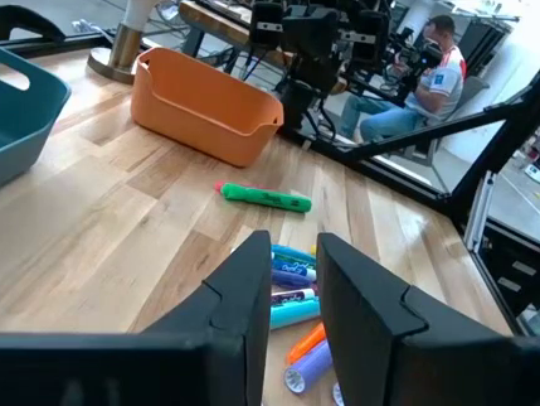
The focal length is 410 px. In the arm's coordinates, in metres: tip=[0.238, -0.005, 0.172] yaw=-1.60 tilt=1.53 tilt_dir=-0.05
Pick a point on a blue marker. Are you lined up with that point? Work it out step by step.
Blue marker: at (295, 312)
Going straight down, the gripper lands: below the picture
Gap right in the picture ≈ 0.091 m
Gap up in the picture ≈ 0.183 m
Picture right, in the arm's axes = (cos(yaw), sin(yaw)) = (cos(-1.60), sin(-1.60)) = (-0.029, -1.000)
Picture up, in the arm's axes = (-sin(yaw), cos(yaw)) = (1.000, -0.029)
Move = gap right × picture right + gap up × picture up = 0.091 × (-0.029, -1.000) + 0.183 × (1.000, -0.029) = (0.180, -0.096) m
New position = tip + move = (0.238, -0.005) + (0.180, -0.096) = (0.418, -0.101) m
Length of the move = √(0.180² + (-0.096)²) = 0.204 m
Lined up (within 0.02 m)? 0.204 ≥ 0.02, so no
